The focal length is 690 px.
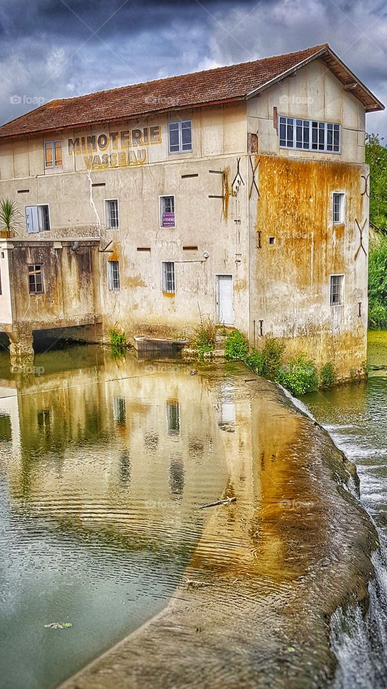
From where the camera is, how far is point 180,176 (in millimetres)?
22941

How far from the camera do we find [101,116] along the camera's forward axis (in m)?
24.8

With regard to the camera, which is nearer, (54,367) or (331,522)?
(331,522)

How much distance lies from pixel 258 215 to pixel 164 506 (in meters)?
12.7

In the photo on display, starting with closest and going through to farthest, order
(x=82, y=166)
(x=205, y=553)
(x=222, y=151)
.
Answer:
(x=205, y=553)
(x=222, y=151)
(x=82, y=166)

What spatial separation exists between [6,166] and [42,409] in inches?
593

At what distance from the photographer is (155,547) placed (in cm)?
966

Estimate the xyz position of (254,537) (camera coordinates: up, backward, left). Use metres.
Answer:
(-2.66, -9.59, -0.84)

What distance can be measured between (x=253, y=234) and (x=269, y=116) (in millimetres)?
3791

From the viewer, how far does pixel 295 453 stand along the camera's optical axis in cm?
1290

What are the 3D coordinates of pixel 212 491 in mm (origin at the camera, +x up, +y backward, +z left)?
(-2423, -11434, -312)

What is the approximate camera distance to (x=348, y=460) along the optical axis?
14716 mm

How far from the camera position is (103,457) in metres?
13.5

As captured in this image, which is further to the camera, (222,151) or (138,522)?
(222,151)

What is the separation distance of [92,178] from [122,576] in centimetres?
1942

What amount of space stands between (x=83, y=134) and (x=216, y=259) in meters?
7.91

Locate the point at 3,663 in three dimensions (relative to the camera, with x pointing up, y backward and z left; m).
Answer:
(-3.46, -7.59, 2.06)

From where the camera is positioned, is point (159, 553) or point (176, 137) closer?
point (159, 553)

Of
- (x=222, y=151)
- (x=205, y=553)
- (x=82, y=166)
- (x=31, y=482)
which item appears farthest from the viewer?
(x=82, y=166)

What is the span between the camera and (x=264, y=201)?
2160cm

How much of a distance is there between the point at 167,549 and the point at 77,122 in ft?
64.5

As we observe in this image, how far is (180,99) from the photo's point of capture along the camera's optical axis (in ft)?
73.8

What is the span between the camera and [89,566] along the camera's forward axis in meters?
9.31
